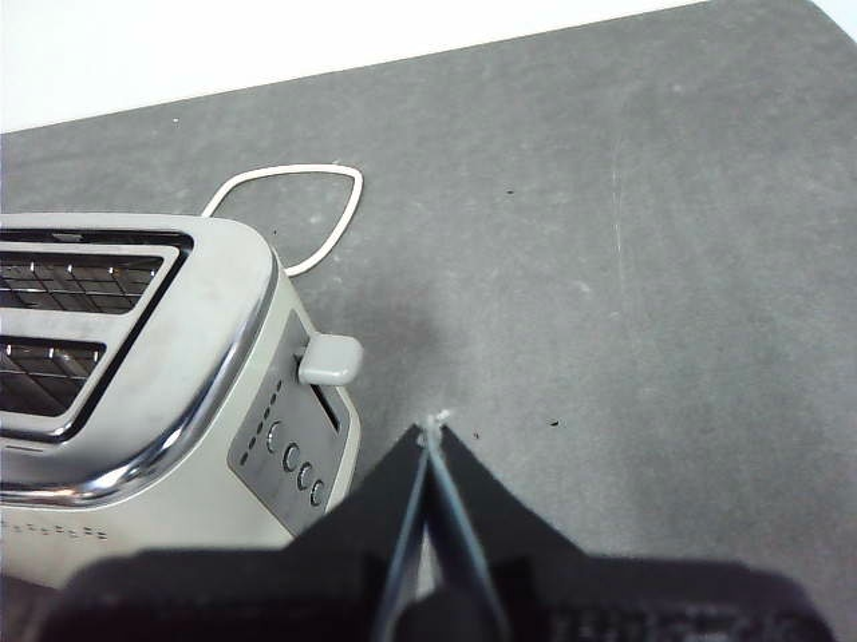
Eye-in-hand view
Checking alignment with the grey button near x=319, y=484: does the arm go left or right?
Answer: left
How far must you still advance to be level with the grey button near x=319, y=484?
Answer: about 0.158 m
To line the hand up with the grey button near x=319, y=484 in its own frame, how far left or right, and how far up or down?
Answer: left: 0.064 m, down: 0.130 m
